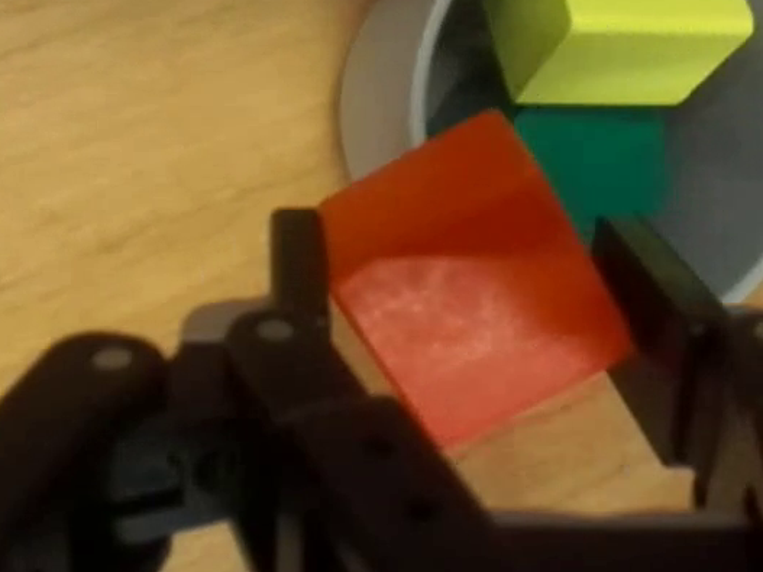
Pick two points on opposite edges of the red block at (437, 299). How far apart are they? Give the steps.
Actual span ≈ 3.6 cm
Edges: (364, 341), (571, 224)
Span in the image = √((571 - 364)² + (341 - 224)²) = 238 px
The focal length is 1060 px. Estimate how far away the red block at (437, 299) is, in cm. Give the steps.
Depth = focal length · actual span / span in the image = 1060 · 3.6 / 238 = 16.0 cm
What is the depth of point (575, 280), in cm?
15.9
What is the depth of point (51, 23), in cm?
22.2
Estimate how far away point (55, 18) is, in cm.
22.3
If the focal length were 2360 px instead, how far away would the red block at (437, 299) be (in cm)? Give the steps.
Depth = focal length · actual span / span in the image = 2360 · 3.6 / 238 = 35.7 cm
